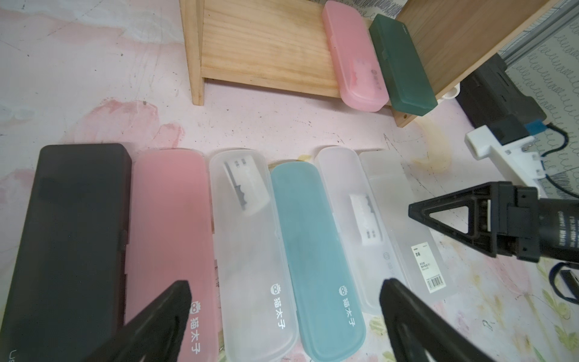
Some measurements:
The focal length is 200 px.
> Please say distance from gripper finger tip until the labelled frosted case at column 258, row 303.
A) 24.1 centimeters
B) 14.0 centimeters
B) 14.0 centimeters
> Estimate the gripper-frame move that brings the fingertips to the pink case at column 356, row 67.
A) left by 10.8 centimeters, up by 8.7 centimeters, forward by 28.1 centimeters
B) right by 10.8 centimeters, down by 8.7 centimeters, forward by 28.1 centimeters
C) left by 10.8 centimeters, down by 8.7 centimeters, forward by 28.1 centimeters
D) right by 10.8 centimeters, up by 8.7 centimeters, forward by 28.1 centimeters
D) right by 10.8 centimeters, up by 8.7 centimeters, forward by 28.1 centimeters
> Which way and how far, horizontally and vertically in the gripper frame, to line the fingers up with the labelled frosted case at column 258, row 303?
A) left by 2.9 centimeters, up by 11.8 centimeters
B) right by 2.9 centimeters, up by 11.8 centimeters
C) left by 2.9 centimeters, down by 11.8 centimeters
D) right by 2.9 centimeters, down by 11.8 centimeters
C) left by 2.9 centimeters, down by 11.8 centimeters
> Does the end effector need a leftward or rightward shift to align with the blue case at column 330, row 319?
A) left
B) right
B) right
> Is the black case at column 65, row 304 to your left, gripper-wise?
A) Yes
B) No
A) Yes
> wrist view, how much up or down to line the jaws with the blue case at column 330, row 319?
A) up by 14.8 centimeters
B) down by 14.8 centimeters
B) down by 14.8 centimeters
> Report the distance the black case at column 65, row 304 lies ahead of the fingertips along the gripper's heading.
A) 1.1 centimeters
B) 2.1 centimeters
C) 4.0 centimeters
C) 4.0 centimeters
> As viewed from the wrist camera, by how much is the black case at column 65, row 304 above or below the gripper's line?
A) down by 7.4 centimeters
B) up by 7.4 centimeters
A) down by 7.4 centimeters
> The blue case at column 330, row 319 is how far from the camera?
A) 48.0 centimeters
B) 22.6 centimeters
B) 22.6 centimeters
